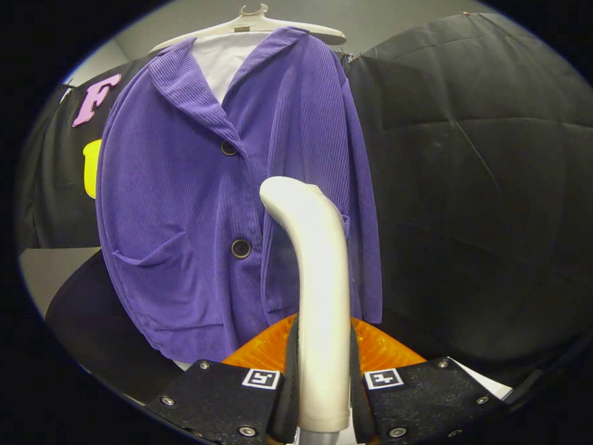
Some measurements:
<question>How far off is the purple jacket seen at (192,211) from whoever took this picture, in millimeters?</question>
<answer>~231 millimeters</answer>
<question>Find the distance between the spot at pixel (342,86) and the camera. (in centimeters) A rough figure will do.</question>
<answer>~24 centimeters</answer>
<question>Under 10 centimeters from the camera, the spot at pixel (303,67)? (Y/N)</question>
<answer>N</answer>
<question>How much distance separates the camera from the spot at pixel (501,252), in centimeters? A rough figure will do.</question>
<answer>~34 centimeters</answer>
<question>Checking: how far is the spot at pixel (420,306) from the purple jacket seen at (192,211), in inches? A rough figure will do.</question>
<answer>~29 inches</answer>
